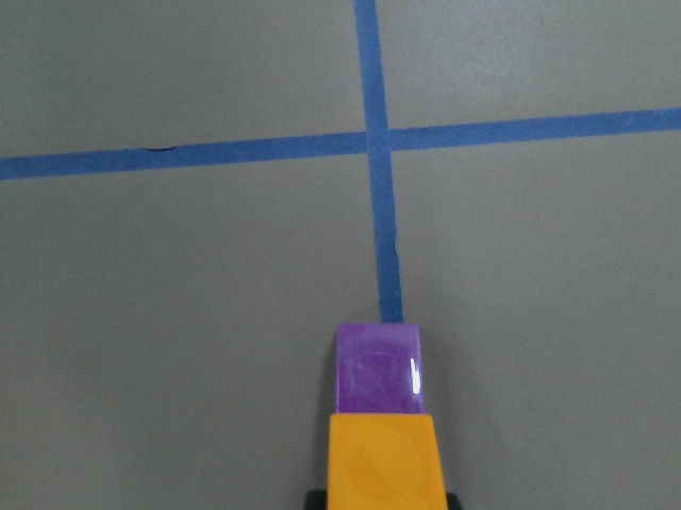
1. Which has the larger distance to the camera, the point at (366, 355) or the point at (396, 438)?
That would be the point at (366, 355).
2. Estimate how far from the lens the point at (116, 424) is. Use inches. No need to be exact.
Roughly 8 inches.
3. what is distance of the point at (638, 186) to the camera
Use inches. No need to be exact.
8 inches from the camera.
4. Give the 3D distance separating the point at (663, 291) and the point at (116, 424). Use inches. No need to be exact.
~9 inches
